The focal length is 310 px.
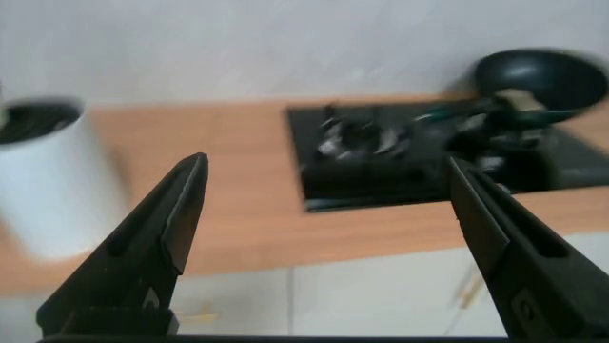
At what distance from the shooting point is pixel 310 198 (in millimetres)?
535

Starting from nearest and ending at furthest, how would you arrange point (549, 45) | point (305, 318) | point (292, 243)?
point (292, 243) → point (305, 318) → point (549, 45)

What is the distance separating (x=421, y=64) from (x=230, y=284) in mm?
788

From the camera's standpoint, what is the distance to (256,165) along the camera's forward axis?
59.1 centimetres

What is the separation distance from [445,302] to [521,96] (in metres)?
0.506

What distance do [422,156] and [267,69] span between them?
18.38 inches

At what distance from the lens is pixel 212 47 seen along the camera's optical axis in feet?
2.583

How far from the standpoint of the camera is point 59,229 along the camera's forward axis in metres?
0.460

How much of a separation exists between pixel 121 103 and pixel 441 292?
0.873m

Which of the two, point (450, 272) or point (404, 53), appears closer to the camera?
point (450, 272)

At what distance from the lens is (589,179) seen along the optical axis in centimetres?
62.6

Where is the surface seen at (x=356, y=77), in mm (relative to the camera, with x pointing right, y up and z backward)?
(154, 266, -903)

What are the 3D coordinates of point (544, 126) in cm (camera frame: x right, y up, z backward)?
(51.9, 9.2, -66.5)

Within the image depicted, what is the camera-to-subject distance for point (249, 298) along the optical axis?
1.813 feet

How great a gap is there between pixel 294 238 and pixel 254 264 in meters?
0.071

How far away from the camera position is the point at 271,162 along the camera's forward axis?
0.600 meters

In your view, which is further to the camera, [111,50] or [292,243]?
[111,50]

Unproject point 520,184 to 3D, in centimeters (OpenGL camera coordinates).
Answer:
(42.8, -3.0, -61.1)

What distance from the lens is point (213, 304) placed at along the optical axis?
541mm

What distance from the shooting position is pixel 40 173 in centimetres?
42.7

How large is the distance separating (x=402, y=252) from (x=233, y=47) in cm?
63.3

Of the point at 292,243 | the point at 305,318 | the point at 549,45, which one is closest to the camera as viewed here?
the point at 292,243

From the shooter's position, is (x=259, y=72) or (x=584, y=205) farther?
(x=259, y=72)
